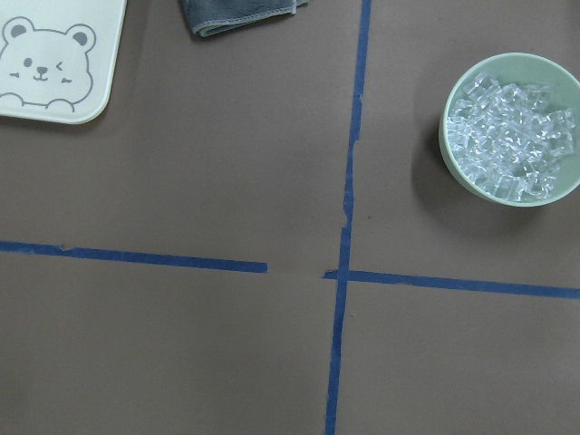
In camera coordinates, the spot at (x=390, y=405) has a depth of three hundred eighty-nine millimetres.
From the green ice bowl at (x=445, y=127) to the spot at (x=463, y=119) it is thirty-four millimetres.
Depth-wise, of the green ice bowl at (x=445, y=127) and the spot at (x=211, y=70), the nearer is the green ice bowl at (x=445, y=127).
